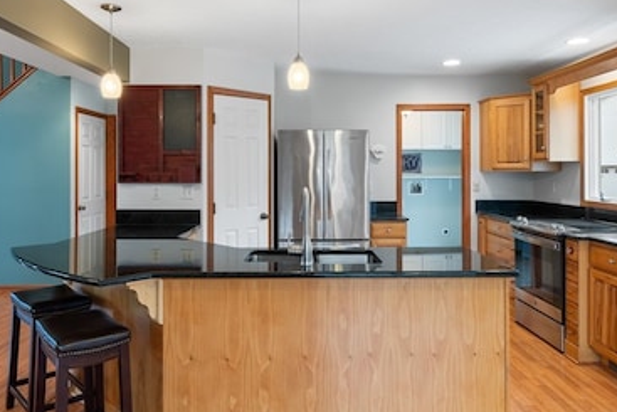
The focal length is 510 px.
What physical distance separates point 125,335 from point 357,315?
1029 millimetres

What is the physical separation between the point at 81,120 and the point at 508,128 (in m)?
4.53

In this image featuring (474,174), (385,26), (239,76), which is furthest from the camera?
(474,174)

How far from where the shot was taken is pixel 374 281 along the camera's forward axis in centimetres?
238

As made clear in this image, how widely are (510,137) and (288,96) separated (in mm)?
2398

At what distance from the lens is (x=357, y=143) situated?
497cm

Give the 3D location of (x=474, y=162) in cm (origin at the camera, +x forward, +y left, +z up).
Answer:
(577, -188, 51)

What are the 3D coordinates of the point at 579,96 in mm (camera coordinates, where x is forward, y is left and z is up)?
(4656, -2489, 1015)

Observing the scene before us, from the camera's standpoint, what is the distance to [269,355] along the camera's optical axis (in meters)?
2.41

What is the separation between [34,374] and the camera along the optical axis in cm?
241

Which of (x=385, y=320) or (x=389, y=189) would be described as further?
(x=389, y=189)

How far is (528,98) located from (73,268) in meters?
4.49

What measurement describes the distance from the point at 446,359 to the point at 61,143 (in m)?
4.49

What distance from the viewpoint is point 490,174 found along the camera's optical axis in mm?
5746

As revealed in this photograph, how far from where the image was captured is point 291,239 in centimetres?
502

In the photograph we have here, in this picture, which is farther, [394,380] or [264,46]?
[264,46]

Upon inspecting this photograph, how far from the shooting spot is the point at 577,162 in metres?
4.79

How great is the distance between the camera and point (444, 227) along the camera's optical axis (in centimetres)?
588

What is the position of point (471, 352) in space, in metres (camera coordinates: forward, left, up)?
(2.42, -0.75, -0.67)

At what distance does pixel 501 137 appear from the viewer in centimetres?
535

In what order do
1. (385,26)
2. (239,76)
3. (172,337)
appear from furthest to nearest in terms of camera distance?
(239,76) → (385,26) → (172,337)

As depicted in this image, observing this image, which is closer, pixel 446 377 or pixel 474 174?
pixel 446 377

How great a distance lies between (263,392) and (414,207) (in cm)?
384
